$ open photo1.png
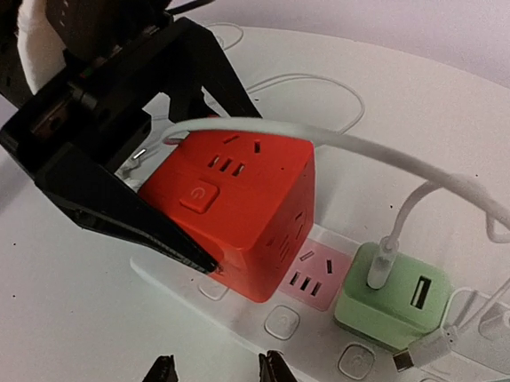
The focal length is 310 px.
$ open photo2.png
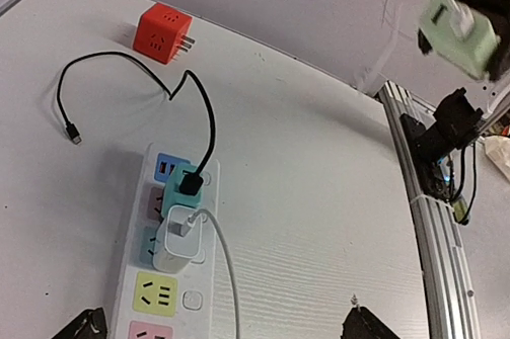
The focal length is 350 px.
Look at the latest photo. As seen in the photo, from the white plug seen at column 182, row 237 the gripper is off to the right.
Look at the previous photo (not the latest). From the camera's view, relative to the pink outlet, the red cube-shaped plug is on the left.
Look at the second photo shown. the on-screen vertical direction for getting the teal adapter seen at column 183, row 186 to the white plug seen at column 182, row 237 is down
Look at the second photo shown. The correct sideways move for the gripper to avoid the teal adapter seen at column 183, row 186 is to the right.
